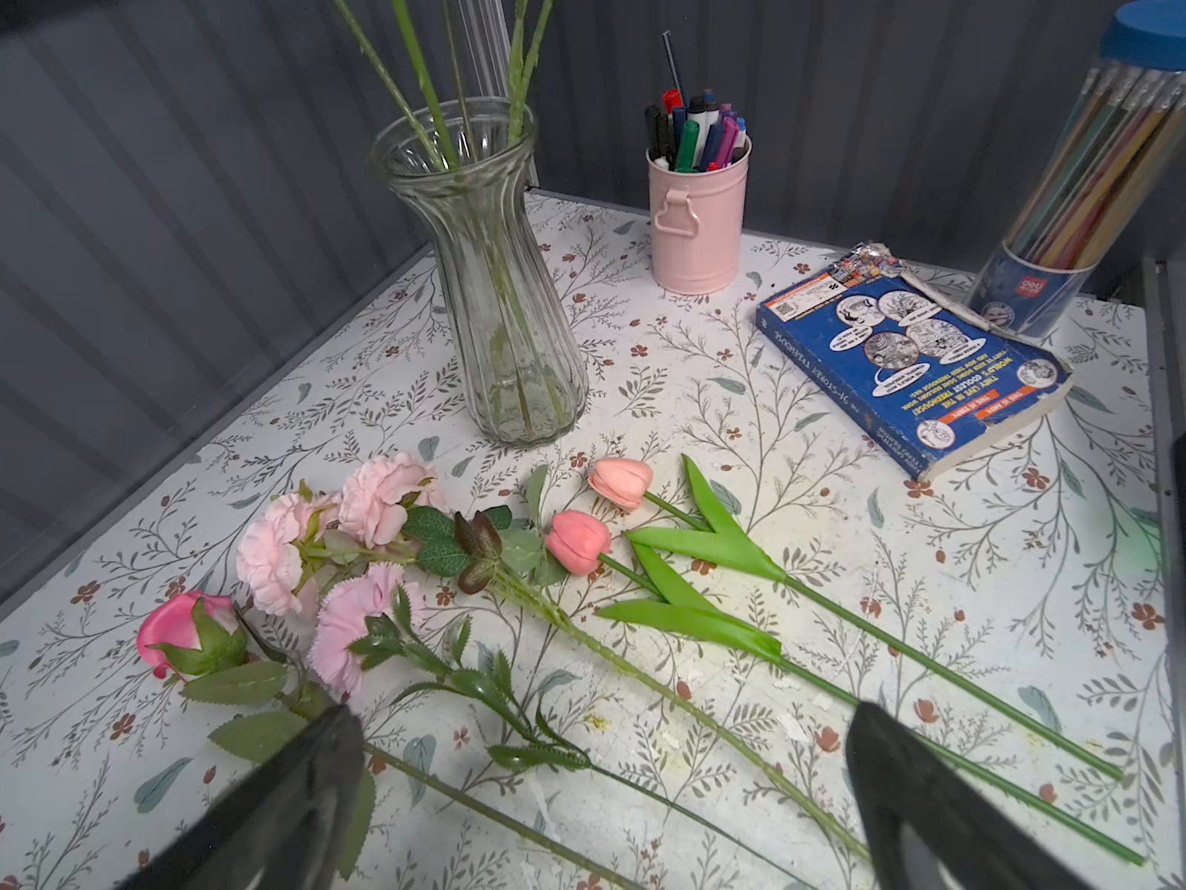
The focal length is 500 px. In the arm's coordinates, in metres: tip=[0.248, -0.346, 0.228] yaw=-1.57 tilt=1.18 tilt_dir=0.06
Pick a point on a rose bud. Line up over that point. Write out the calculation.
Rose bud: pixel (184, 627)
Spot straight below the gripper: (655, 834)
Offset right in the image ≈ -0.285 m
Offset up in the image ≈ 0.097 m
Image right, in the arm's axes = (cos(yaw), sin(yaw)) = (cos(-1.57), sin(-1.57)) = (0.001, -1.000)
Image up, in the arm's axes = (-sin(yaw), cos(yaw)) = (1.000, 0.001)
Move = offset right × image right + offset up × image up = -0.285 × (0.001, -1.000) + 0.097 × (1.000, 0.001) = (0.097, 0.285) m
Target = tip + move = (0.248, -0.346) + (0.097, 0.285) = (0.345, -0.061) m
Length of the move = √(0.097² + 0.285²) = 0.301 m
Lined up before moving (within 0.02 m)? 0.301 ≥ 0.02, so no
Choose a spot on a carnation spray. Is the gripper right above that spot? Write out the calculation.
Carnation spray: pixel (319, 538)
Spot straight below the gripper: (655, 834)
Offset right in the image ≈ -0.212 m
Offset up in the image ≈ 0.148 m
Image right, in the arm's axes = (cos(yaw), sin(yaw)) = (cos(-1.57), sin(-1.57)) = (0.001, -1.000)
Image up, in the arm's axes = (-sin(yaw), cos(yaw)) = (1.000, 0.001)
Move = offset right × image right + offset up × image up = -0.212 × (0.001, -1.000) + 0.148 × (1.000, 0.001) = (0.148, 0.212) m
Target = tip + move = (0.248, -0.346) + (0.148, 0.212) = (0.396, -0.134) m
Length of the move = √(0.148² + 0.212²) = 0.259 m
Lined up (within 0.02 m)? 0.259 ≥ 0.02, so no
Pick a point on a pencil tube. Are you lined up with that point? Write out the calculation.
Pencil tube: pixel (1089, 170)
Spot straight below the gripper: (655, 834)
Offset right in the image ≈ 0.305 m
Offset up in the image ≈ 0.308 m
Image right, in the arm's axes = (cos(yaw), sin(yaw)) = (cos(-1.57), sin(-1.57)) = (0.001, -1.000)
Image up, in the arm's axes = (-sin(yaw), cos(yaw)) = (1.000, 0.001)
Move = offset right × image right + offset up × image up = 0.305 × (0.001, -1.000) + 0.308 × (1.000, 0.001) = (0.308, -0.305) m
Target = tip + move = (0.248, -0.346) + (0.308, -0.305) = (0.556, -0.651) m
Length of the move = √(0.308² + (-0.305)²) = 0.433 m
Lined up (within 0.02 m)? 0.433 ≥ 0.02, so no
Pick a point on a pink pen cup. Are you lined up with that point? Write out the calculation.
Pink pen cup: pixel (696, 209)
Spot straight below the gripper: (655, 834)
Offset right in the image ≈ 0.070 m
Offset up in the image ≈ 0.411 m
Image right, in the arm's axes = (cos(yaw), sin(yaw)) = (cos(-1.57), sin(-1.57)) = (0.001, -1.000)
Image up, in the arm's axes = (-sin(yaw), cos(yaw)) = (1.000, 0.001)
Move = offset right × image right + offset up × image up = 0.070 × (0.001, -1.000) + 0.411 × (1.000, 0.001) = (0.411, -0.070) m
Target = tip + move = (0.248, -0.346) + (0.411, -0.070) = (0.659, -0.416) m
Length of the move = √(0.411² + (-0.070)²) = 0.417 m
Lined up (within 0.02 m)? 0.417 ≥ 0.02, so no
